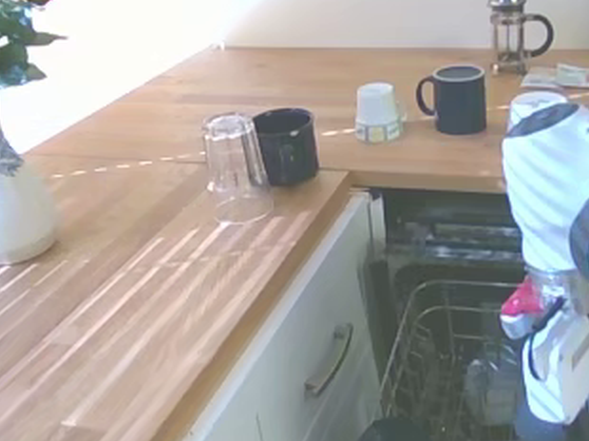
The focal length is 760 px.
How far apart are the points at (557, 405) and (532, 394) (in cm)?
2.4
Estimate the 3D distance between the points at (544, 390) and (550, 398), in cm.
0.8
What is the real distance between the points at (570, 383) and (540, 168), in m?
0.191
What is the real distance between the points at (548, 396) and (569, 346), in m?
0.046
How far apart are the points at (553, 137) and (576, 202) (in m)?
0.060
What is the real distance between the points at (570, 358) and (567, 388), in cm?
2.7
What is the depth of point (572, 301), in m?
0.670
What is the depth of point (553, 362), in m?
0.642
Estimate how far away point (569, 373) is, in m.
0.657
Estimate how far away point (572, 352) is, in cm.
66.8
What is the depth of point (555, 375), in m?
0.643
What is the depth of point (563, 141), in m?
0.630
